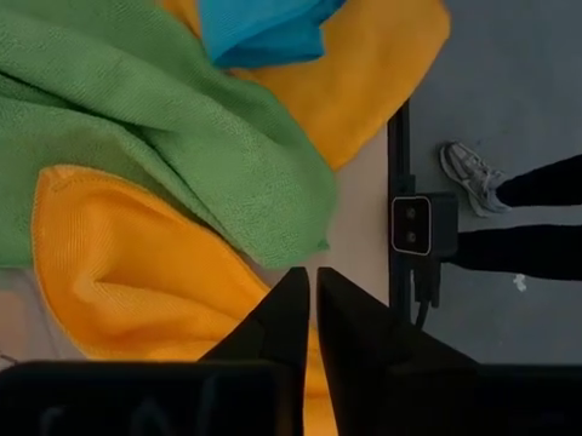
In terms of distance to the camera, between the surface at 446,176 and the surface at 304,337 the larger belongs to the surface at 446,176.
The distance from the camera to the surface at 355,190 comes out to 1 foot.
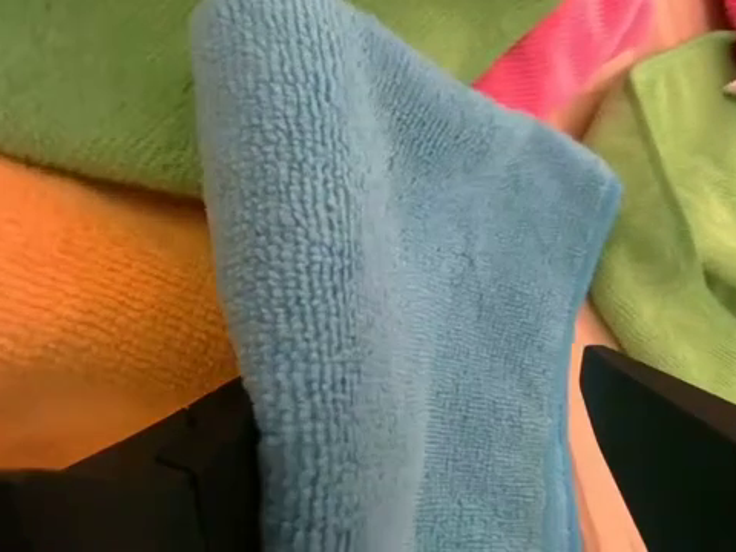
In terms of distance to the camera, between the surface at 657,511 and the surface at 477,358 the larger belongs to the surface at 477,358.
